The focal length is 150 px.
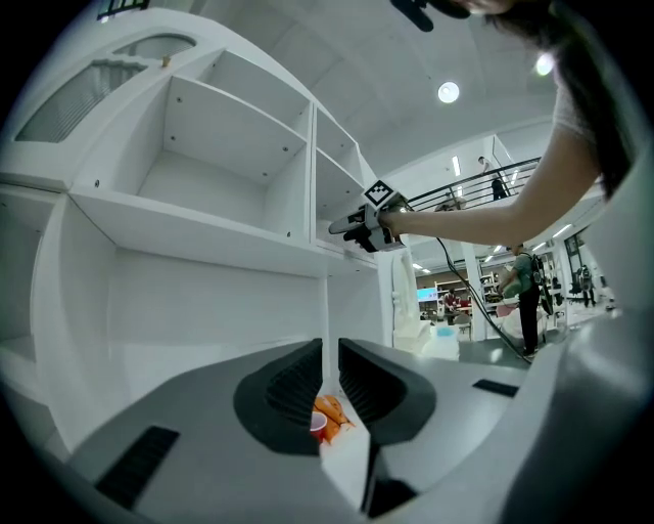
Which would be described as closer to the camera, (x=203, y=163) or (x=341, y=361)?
(x=341, y=361)

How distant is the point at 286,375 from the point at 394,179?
6008mm

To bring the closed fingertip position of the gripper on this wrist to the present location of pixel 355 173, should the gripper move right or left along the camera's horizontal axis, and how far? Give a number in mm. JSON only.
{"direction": "right", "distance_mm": 111}

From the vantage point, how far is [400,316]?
112.2 cm

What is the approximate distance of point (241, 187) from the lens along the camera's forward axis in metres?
0.449

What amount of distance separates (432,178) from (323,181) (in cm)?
608.3

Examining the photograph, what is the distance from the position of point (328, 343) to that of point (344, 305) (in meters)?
0.180

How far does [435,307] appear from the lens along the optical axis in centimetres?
532.3

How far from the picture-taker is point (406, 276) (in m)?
1.453

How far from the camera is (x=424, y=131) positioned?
3.400 metres

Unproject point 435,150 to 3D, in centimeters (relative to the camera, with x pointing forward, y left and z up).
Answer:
(344.4, -322.8, 334.8)

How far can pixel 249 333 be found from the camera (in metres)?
0.394

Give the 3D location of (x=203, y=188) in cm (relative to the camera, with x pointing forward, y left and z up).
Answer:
(35.9, 36.6, 22.0)

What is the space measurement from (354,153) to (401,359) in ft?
2.653

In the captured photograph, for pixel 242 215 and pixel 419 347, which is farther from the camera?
pixel 419 347

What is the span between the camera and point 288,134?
33.7 centimetres

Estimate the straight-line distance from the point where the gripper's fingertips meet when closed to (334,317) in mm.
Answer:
513

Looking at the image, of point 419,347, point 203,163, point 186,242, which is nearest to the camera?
point 186,242

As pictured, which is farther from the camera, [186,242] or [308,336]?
[308,336]

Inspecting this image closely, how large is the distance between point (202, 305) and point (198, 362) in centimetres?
14.8

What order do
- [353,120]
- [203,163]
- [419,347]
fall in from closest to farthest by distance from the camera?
[203,163] < [419,347] < [353,120]

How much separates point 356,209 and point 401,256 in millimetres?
1024

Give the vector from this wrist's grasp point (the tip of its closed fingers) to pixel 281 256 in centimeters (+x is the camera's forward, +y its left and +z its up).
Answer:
(21.9, 10.9, 6.8)

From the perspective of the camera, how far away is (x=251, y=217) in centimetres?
46.4

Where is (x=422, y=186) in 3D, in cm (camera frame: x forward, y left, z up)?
(475.5, -344.0, 276.7)

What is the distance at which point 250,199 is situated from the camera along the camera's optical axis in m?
0.470

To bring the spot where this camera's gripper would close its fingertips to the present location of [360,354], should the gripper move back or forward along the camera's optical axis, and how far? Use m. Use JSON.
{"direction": "back", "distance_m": 0.028}
